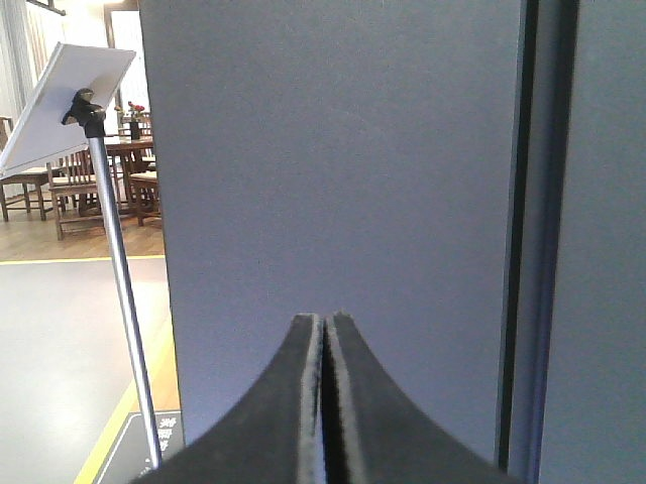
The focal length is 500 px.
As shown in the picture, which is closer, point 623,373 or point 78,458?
point 623,373

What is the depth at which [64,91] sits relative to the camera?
28.94 inches

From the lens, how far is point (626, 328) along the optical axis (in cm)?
58.3

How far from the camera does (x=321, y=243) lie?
0.536 metres

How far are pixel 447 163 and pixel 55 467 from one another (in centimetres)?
157.5

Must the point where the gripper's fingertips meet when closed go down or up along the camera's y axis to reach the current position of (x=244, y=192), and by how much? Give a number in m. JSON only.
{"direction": "up", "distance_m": 0.070}

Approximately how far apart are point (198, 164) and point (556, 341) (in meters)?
0.443

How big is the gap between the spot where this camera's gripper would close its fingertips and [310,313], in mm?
440

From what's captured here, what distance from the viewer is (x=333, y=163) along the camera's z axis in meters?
0.514

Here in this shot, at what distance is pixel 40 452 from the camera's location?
1.603m

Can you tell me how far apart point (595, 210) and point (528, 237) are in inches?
2.93

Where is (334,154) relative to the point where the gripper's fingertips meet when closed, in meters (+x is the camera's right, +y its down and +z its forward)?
(0.015, -0.108, 0.391)

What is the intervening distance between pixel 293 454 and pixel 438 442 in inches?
0.80

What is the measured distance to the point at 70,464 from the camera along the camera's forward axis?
5.051ft

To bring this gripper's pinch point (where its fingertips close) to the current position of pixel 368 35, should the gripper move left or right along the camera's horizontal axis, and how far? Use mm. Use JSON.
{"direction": "right", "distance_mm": 48}

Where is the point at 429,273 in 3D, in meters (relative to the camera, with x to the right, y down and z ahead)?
(0.121, 0.047, 0.553)

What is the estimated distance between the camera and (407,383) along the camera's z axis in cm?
58.6

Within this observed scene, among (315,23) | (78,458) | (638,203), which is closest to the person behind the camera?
(315,23)

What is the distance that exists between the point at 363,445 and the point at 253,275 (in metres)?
0.479

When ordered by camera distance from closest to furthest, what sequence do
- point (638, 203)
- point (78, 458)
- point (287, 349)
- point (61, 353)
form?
point (287, 349), point (638, 203), point (78, 458), point (61, 353)

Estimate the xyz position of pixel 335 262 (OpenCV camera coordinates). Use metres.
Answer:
(0.017, 0.035, 0.542)

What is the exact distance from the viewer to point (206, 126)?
0.497 metres

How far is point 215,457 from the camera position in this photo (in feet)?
0.208

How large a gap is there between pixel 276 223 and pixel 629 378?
0.456 m

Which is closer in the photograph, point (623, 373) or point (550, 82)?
point (550, 82)

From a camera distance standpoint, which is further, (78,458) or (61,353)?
(61,353)

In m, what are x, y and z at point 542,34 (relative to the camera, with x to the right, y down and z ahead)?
(0.215, -0.190, 0.487)
